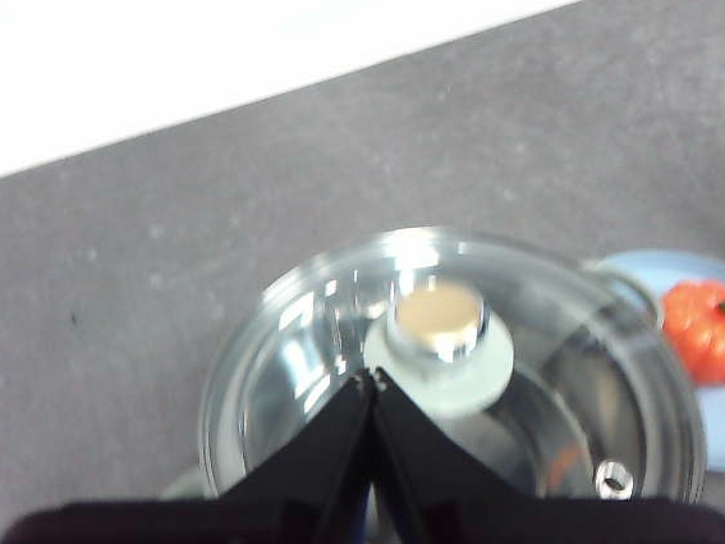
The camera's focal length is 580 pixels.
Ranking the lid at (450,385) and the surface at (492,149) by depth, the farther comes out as the surface at (492,149).
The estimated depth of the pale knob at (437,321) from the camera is 10.1 inches.
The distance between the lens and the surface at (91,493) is 16.5 inches.
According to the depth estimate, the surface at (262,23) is 28.5 inches from the camera.
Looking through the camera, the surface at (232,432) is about 11.7 inches away.
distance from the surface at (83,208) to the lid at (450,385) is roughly 21.4 inches
